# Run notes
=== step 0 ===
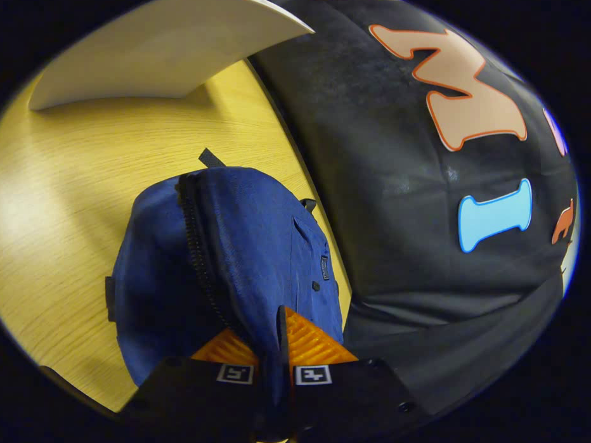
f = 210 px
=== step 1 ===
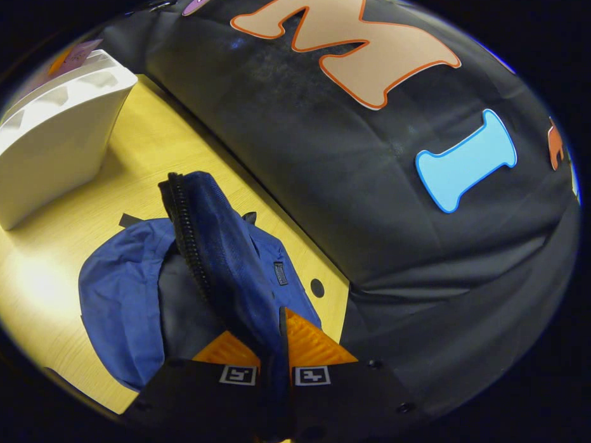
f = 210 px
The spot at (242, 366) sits 0.06 meters from the camera.
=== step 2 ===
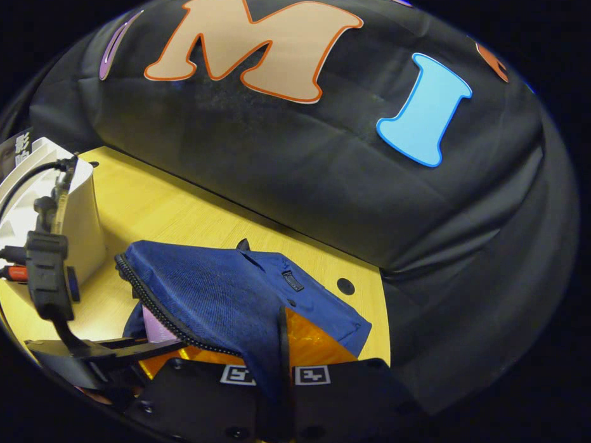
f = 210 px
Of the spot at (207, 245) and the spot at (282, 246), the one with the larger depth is the spot at (282, 246).
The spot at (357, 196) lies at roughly 0.42 meters from the camera.
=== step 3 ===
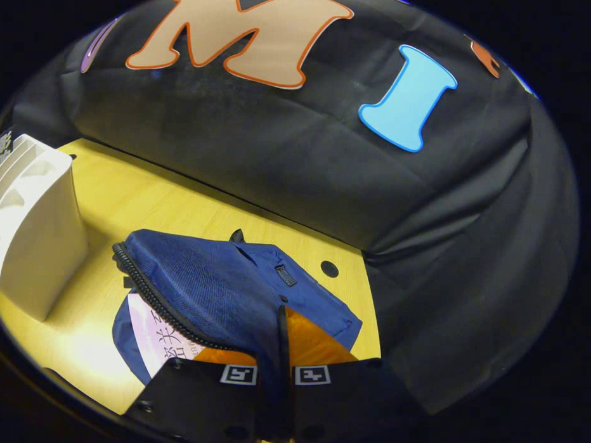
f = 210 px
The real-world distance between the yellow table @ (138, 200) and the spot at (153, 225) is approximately 0.10 meters.
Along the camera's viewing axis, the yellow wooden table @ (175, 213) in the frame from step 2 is 0.41 meters out.
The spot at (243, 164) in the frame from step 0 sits 0.26 meters from the camera.
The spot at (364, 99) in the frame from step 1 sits 0.29 meters from the camera.
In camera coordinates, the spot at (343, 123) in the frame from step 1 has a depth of 0.33 meters.
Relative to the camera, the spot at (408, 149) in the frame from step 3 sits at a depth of 0.36 meters.
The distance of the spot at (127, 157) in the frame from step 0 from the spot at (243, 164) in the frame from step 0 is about 0.16 meters.
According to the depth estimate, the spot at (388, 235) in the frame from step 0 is 0.46 meters from the camera.
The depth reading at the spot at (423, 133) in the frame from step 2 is 0.30 meters.
